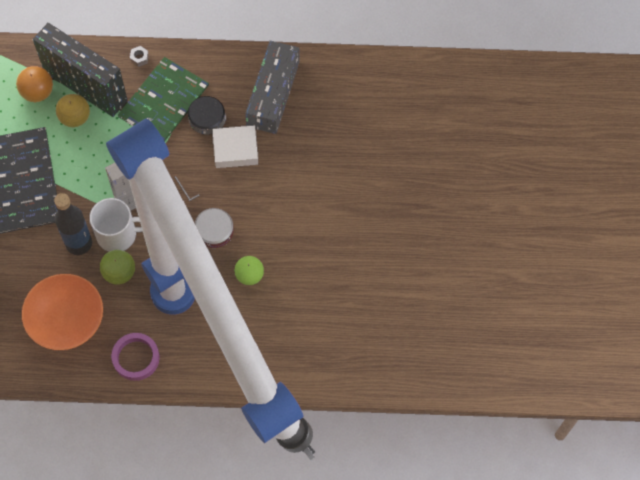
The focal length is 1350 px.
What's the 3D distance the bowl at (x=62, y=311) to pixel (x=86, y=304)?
0.05 m
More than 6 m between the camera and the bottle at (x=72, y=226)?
no
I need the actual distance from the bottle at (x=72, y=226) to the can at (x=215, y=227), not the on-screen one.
0.32 m
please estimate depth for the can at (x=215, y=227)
2.96 m
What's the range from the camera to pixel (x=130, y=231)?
2.93 m
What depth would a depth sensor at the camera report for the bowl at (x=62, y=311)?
2.91 m
